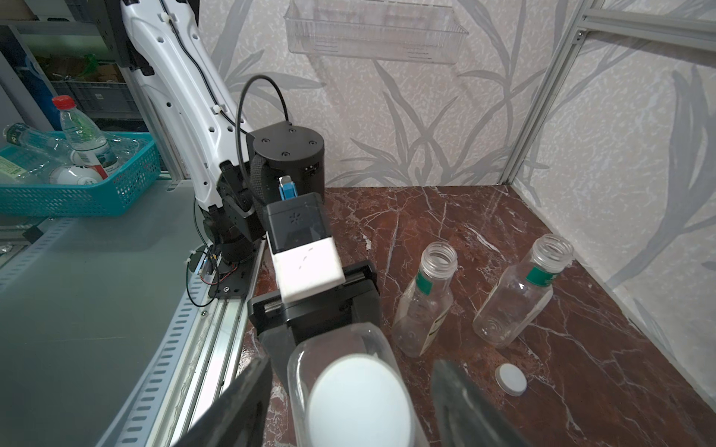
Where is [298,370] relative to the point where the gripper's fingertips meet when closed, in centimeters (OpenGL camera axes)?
(-2.6, -1.6, -2.9)

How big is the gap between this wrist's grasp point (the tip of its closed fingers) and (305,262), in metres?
0.05

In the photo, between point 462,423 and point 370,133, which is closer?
point 462,423

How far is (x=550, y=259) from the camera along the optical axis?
312 millimetres

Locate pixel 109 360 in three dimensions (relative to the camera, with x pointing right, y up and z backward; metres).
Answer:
(-0.378, -0.197, -0.394)

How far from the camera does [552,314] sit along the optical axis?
0.47 m

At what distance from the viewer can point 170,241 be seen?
571mm

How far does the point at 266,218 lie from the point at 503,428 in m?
0.12

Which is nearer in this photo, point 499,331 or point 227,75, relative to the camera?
point 499,331

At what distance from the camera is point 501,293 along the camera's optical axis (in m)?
0.37

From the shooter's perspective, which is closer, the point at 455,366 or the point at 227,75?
the point at 455,366

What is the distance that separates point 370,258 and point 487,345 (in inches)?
10.21

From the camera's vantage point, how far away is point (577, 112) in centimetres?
59.7

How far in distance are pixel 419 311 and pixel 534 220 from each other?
0.52 m

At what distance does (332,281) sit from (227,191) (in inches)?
8.08

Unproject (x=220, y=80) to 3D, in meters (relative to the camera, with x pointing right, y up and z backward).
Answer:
(-0.152, 0.160, -0.295)

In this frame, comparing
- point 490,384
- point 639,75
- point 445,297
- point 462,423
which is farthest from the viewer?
point 639,75

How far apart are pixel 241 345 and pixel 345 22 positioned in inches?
24.28

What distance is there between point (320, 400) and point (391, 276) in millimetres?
450

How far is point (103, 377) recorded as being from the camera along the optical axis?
377mm

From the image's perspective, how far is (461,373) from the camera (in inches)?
3.17

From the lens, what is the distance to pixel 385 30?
521 mm

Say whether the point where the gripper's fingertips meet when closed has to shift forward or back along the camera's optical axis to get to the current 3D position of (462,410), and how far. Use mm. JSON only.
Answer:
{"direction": "back", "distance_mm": 25}

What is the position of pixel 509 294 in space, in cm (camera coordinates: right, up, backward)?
(22.9, -9.2, -36.1)

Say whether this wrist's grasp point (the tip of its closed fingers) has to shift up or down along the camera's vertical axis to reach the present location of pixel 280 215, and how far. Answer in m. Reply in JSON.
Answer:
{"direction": "up", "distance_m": 0.056}

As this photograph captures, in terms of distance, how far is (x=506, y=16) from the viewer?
56.9 centimetres

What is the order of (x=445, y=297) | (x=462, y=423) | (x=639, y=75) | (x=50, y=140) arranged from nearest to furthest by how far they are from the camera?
(x=462, y=423)
(x=445, y=297)
(x=639, y=75)
(x=50, y=140)
